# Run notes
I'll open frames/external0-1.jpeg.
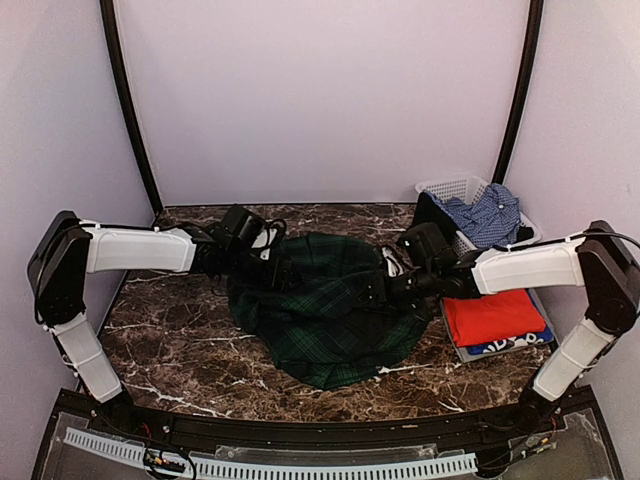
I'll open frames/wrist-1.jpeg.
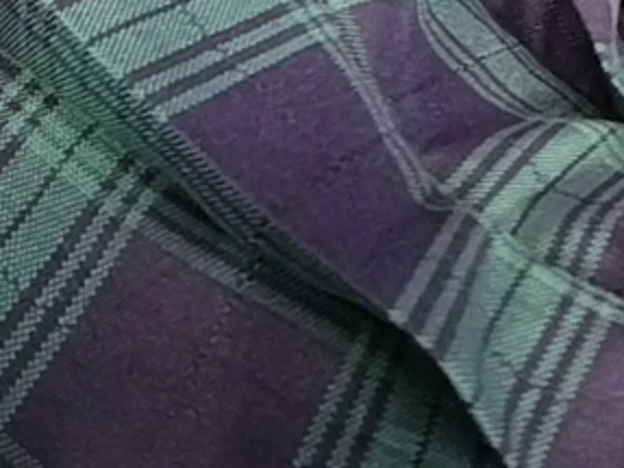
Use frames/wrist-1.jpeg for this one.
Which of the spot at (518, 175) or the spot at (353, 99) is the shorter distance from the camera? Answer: the spot at (353, 99)
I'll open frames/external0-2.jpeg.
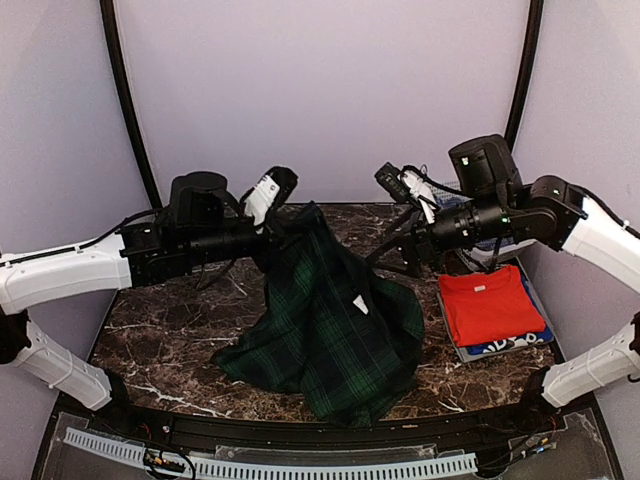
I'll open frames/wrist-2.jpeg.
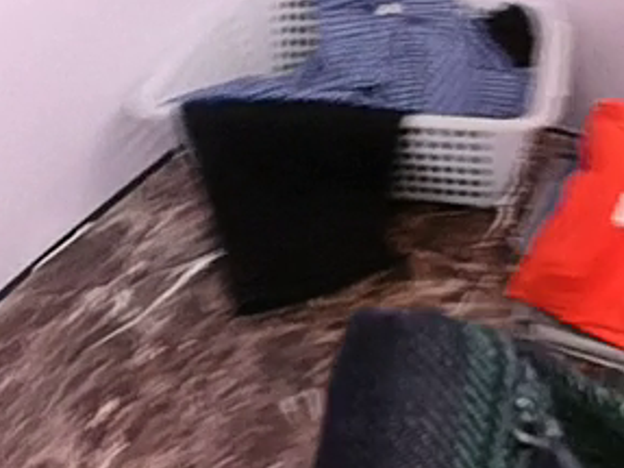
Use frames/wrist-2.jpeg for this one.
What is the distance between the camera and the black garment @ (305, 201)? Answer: 591 mm
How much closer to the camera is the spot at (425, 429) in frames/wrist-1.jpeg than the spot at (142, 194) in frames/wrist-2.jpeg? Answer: 572 mm
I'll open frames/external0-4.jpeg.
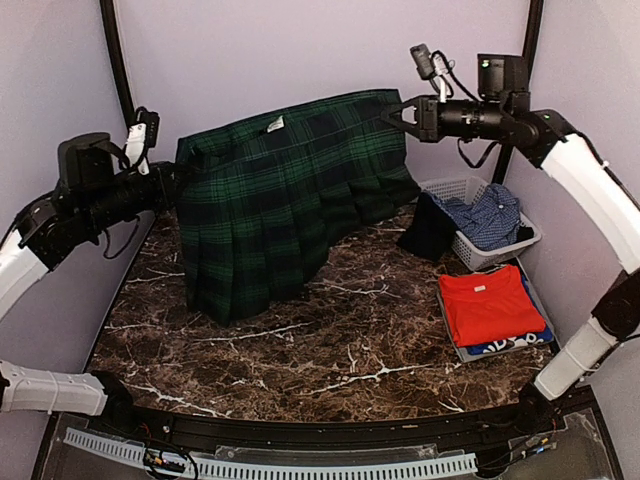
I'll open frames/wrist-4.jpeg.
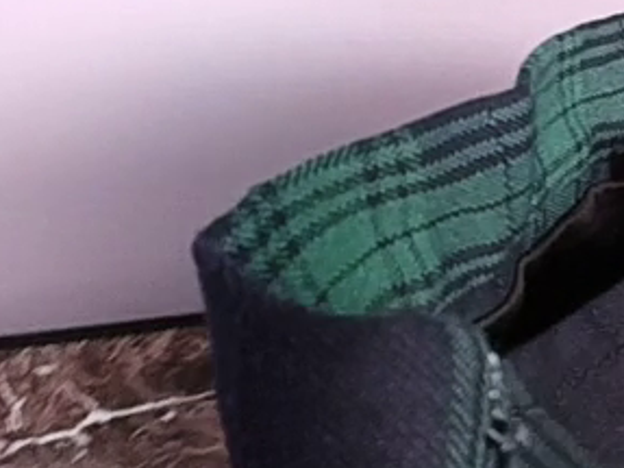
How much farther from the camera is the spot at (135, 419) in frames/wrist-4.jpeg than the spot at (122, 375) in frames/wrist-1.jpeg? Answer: 470 mm
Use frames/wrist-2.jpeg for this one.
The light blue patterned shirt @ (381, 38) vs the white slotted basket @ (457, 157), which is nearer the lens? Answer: the white slotted basket
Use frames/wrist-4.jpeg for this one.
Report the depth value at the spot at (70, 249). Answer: 617 mm
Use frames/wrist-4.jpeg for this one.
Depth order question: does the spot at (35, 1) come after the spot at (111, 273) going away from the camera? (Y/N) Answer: N
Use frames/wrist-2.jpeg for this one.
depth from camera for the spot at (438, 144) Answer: 553 mm
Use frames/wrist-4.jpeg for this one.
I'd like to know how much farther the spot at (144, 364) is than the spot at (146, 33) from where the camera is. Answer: 97 mm
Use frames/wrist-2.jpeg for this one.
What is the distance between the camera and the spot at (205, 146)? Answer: 579 mm
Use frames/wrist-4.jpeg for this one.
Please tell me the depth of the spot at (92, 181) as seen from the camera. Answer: 587 mm
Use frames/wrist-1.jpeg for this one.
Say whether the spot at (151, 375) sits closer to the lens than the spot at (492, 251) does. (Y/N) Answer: Y
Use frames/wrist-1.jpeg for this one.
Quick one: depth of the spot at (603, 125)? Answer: 174 mm
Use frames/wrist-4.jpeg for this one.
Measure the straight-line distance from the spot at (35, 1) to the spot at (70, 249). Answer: 220 mm
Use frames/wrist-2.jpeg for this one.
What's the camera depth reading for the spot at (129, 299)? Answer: 582 mm
